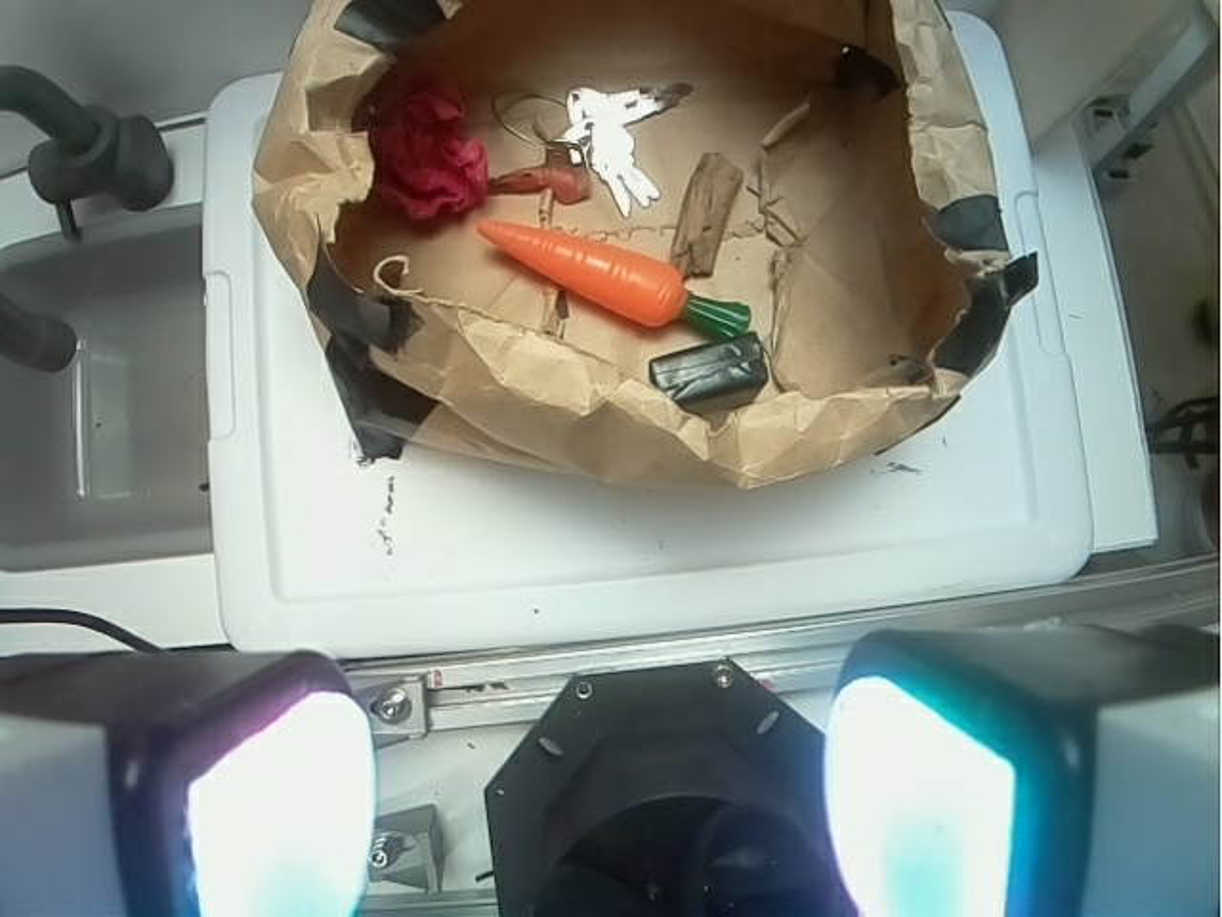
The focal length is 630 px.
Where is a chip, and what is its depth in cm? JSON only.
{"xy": [707, 209], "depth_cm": 30.2}
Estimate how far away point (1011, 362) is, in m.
0.294
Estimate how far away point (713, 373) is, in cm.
26.1
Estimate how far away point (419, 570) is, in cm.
29.1
